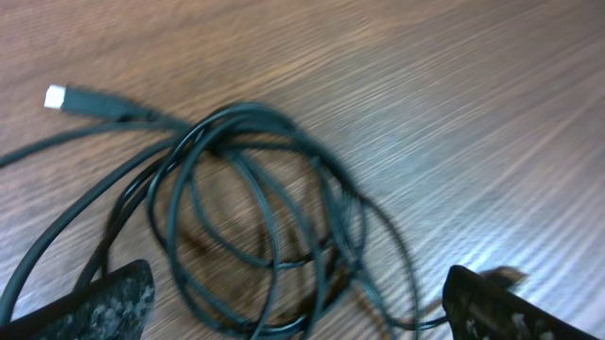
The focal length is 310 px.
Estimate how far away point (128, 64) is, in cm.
15.3
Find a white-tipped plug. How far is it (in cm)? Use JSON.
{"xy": [57, 94], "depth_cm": 13.7}
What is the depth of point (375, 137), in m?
0.186
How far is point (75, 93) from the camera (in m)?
0.139
